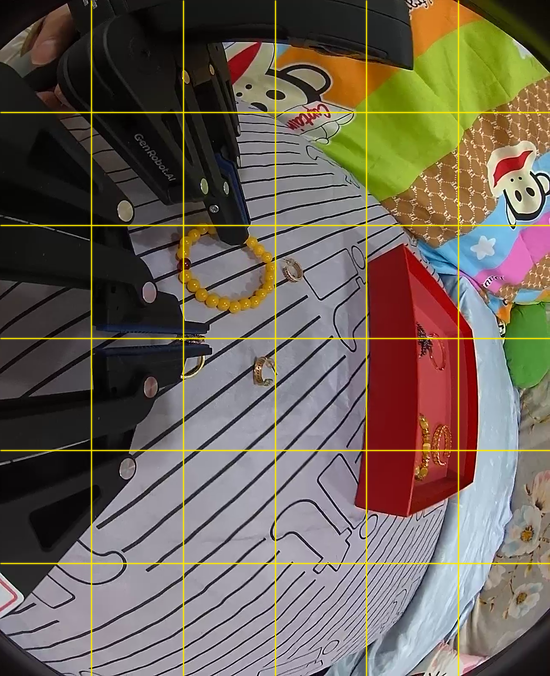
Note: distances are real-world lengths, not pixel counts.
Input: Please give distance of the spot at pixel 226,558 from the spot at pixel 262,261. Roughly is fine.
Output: 201 millimeters.
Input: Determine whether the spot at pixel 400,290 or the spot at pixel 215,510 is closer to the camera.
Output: The spot at pixel 215,510.
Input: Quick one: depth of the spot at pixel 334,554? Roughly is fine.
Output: 152 millimeters.
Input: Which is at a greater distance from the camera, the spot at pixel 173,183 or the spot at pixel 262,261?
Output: The spot at pixel 262,261.
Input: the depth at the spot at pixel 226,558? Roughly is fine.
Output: 114 millimeters.
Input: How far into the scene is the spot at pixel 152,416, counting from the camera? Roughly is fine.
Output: 121 millimeters.
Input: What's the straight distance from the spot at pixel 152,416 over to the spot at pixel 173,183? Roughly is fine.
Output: 108 millimeters.
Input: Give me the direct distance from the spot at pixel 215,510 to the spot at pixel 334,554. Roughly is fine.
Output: 119 millimeters.
